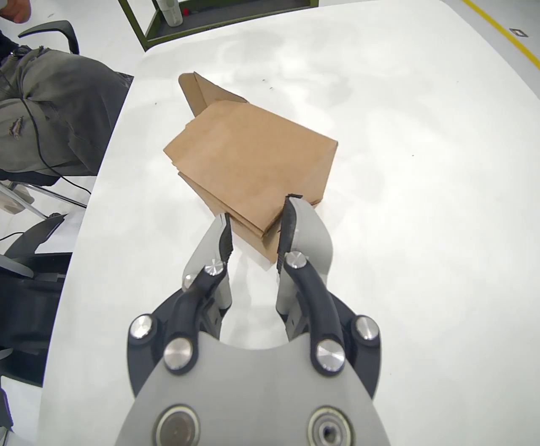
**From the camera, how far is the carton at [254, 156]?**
13.3 cm

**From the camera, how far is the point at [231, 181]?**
12.8 cm

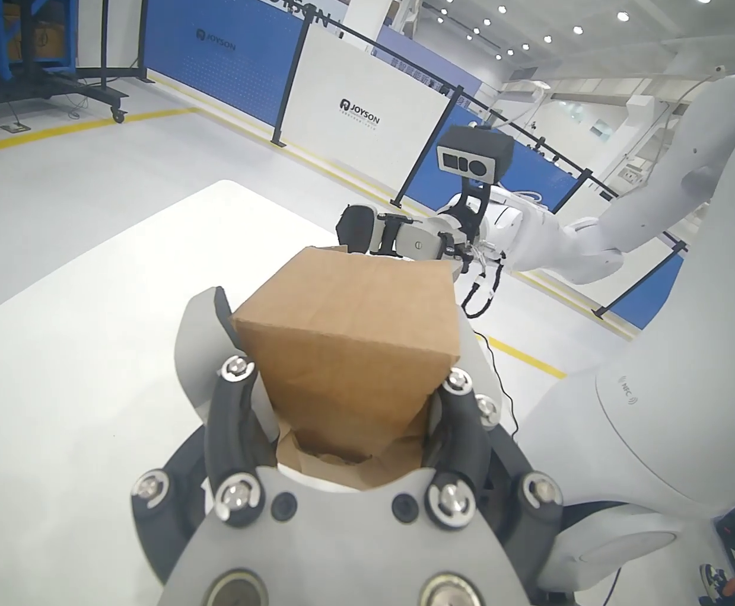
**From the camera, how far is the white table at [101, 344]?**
30.1 cm

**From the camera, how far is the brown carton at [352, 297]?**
10.2 cm

